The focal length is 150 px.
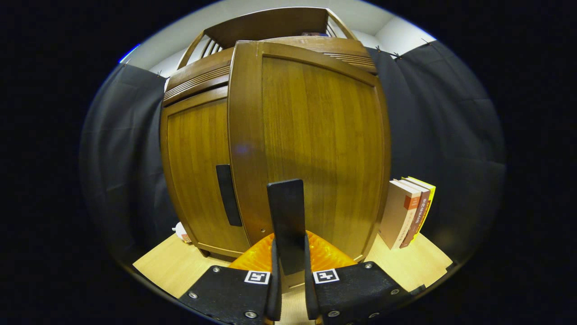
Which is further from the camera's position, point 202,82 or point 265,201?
point 202,82

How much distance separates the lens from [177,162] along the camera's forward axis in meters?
0.309

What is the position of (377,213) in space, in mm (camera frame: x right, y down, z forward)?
(208, 128, 280)

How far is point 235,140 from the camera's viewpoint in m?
0.135

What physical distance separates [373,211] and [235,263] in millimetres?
307

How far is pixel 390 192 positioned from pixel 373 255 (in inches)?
11.86

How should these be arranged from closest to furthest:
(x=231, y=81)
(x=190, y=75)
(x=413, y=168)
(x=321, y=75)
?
(x=231, y=81), (x=321, y=75), (x=190, y=75), (x=413, y=168)

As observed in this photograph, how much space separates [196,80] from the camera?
0.832ft

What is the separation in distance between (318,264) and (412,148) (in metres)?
1.067

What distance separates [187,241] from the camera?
0.478m

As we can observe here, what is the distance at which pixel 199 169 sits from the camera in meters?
0.308

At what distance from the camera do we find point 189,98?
0.269 metres

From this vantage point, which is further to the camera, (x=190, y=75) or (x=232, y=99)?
(x=190, y=75)

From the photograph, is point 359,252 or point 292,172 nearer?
point 292,172

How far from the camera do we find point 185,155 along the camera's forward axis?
0.304 m

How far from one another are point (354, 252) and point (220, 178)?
389 millimetres

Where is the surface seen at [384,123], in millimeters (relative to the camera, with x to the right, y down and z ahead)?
(194, -100, 237)

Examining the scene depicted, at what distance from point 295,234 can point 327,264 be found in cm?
5.2

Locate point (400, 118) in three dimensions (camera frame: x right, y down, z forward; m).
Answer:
(0.711, -0.347, 0.682)

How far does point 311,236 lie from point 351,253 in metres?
0.279

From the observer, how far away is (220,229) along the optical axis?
1.143 ft

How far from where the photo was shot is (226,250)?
37.1cm

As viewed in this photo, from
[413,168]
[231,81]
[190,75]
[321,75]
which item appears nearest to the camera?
[231,81]
